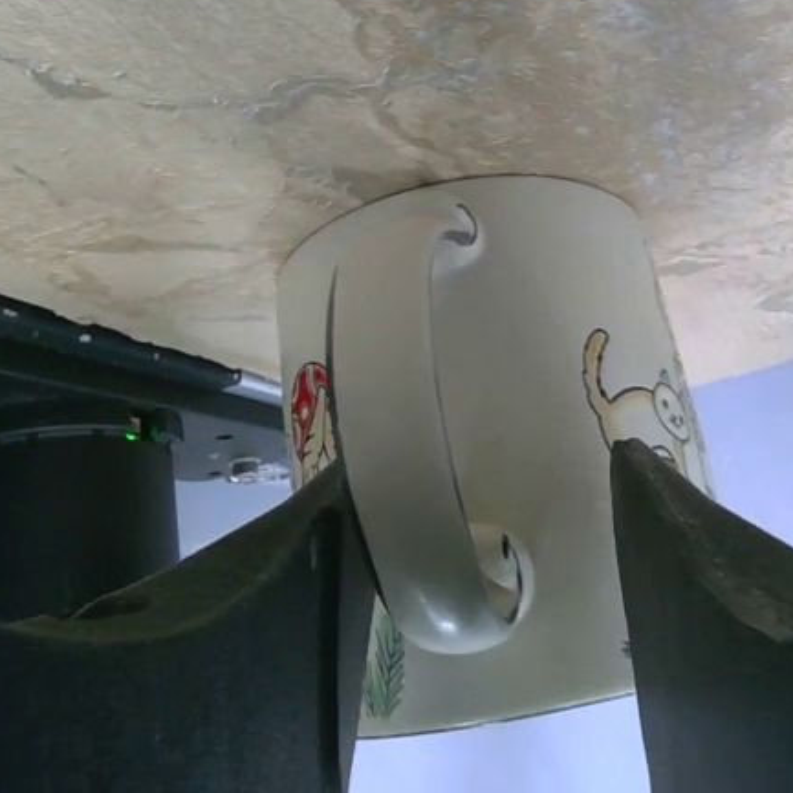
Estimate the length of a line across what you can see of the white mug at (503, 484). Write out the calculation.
Real size ≈ 10.7 cm
Opposite edges: (433, 185), (556, 708)
Apparent size = √((556 − 433)² + (708 − 185)²) = 537 px
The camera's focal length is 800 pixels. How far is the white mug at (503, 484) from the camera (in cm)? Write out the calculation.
Depth = focal length × real size ÷ apparent size = 800 × 10.7 ÷ 537 = 15.9 cm
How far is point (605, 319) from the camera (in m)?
0.169
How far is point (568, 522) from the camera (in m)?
0.148
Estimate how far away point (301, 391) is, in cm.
17.4
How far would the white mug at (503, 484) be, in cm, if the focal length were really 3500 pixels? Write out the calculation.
Depth = focal length × real size ÷ apparent size = 3500 × 10.7 ÷ 537 = 69.7 cm
